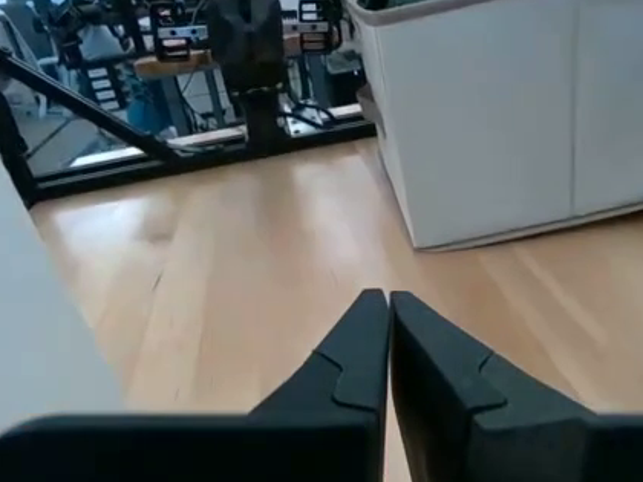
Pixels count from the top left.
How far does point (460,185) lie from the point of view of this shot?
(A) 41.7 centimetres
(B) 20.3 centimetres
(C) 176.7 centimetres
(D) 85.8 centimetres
A
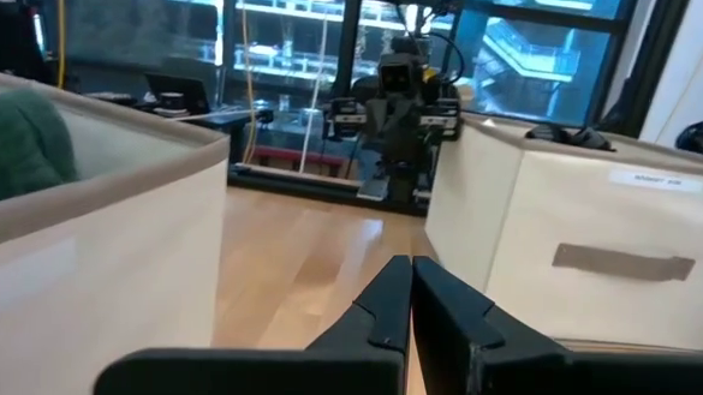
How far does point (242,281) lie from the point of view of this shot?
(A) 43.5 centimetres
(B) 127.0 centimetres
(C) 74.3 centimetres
A
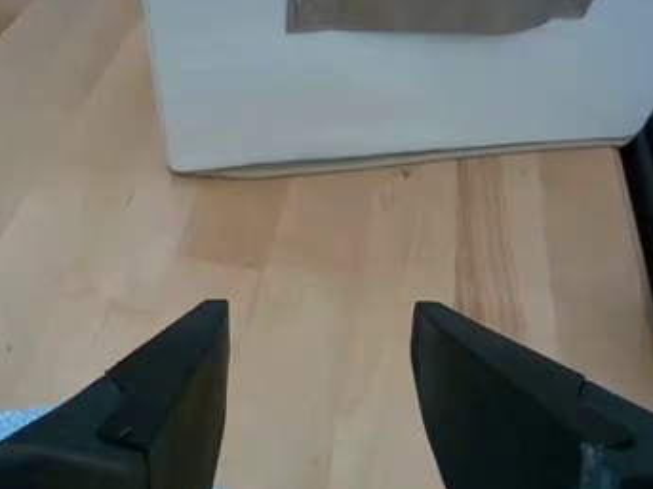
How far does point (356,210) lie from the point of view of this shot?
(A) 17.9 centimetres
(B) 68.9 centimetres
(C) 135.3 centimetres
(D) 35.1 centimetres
D
